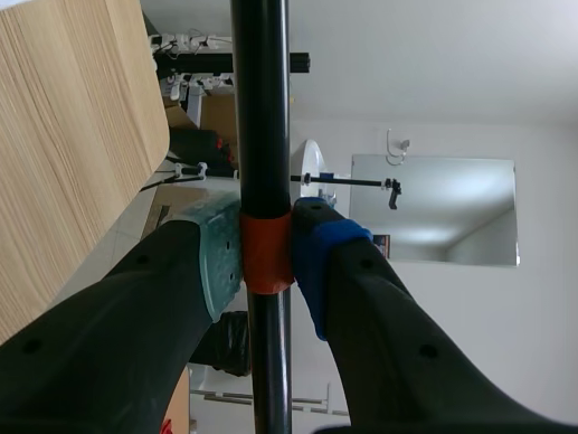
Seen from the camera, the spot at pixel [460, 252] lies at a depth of 2.4m.
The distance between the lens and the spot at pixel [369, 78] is 2.1m.
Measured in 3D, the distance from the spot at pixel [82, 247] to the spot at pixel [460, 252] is 2.2m.
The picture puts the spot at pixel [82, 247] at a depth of 0.5m.
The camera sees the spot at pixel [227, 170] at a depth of 2.2m.
